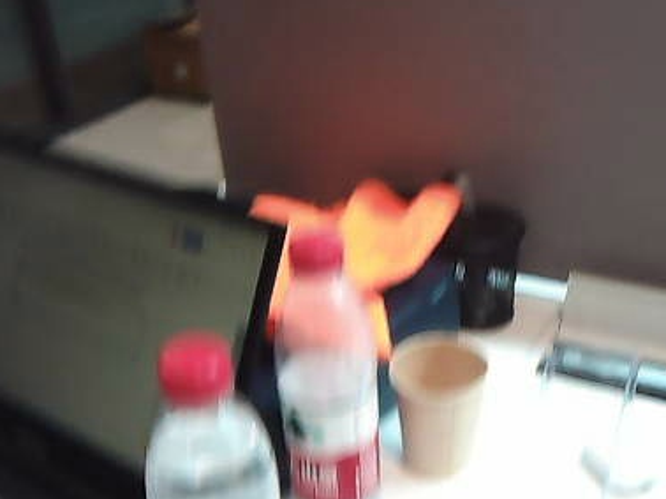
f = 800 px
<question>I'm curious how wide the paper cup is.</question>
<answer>6.1 centimeters wide.</answer>
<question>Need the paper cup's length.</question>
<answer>About 11.2 centimeters.</answer>
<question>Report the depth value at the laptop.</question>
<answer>Roughly 59.9 centimeters.</answer>
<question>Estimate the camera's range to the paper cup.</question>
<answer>The depth is 55.6 centimeters.</answer>
